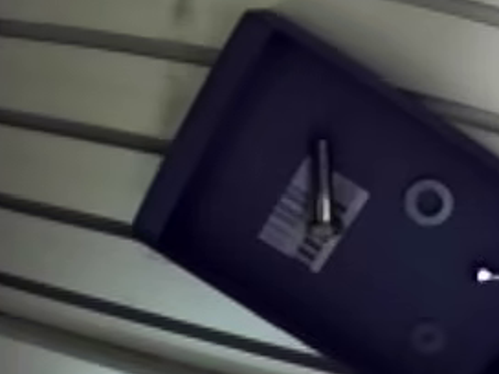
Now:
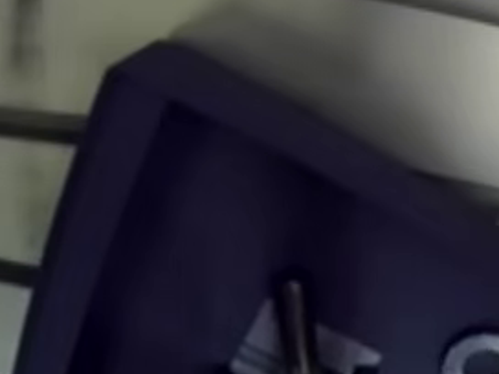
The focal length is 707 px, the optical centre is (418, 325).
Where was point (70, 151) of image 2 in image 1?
[204, 70]
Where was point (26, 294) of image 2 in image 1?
[158, 160]
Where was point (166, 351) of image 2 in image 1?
[242, 190]
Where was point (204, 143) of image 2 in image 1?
[283, 65]
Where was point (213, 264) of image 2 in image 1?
[279, 134]
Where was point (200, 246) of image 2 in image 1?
[273, 123]
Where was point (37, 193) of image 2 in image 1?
[176, 93]
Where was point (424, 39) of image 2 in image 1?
[401, 16]
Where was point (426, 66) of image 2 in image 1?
[402, 31]
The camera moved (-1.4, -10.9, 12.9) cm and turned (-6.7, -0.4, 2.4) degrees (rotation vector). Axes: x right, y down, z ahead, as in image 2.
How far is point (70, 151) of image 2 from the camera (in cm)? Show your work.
Match in image 1: (204, 70)
Lens distortion: too large to triangulate
Depth ≈ 17.2 cm
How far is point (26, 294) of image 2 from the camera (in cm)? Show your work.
Match in image 1: (158, 160)
Lens distortion: too large to triangulate
Depth ≈ 19.8 cm
